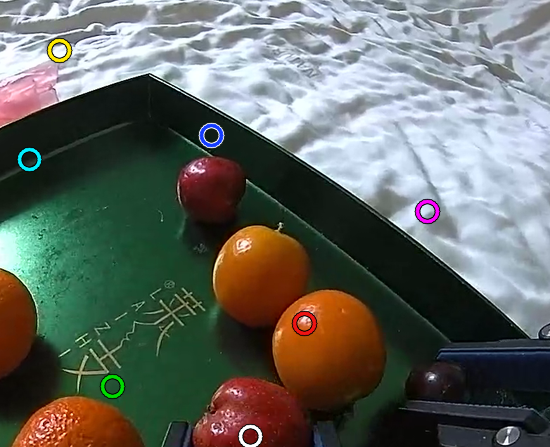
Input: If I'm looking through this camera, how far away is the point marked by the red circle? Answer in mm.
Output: 136 mm
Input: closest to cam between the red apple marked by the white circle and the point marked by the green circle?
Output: the red apple marked by the white circle
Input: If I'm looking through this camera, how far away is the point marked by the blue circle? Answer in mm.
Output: 247 mm
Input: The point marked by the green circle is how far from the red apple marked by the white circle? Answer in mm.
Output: 70 mm
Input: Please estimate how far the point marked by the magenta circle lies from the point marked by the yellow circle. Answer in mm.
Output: 336 mm
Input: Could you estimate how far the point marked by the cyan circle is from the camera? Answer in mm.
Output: 228 mm
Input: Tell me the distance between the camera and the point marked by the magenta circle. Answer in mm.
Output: 238 mm
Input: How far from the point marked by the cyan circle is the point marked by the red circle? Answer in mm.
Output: 195 mm
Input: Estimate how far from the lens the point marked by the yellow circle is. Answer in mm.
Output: 341 mm
